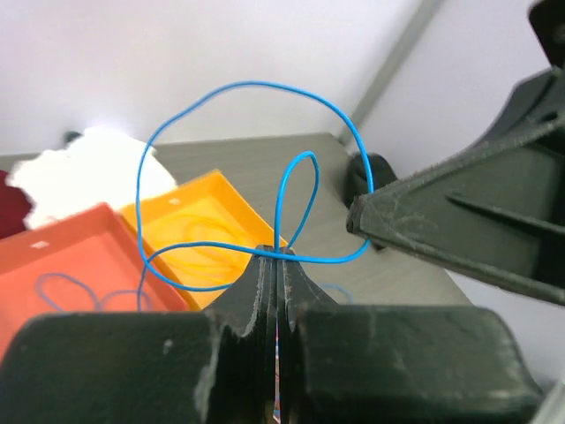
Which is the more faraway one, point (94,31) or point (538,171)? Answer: Point (94,31)
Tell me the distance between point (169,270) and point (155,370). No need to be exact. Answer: About 18 inches
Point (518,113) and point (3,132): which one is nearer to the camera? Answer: Point (518,113)
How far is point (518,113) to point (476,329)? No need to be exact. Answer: About 6 inches
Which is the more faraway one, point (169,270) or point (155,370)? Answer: Point (169,270)
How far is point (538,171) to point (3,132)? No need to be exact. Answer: About 26 inches
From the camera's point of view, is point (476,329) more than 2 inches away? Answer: No
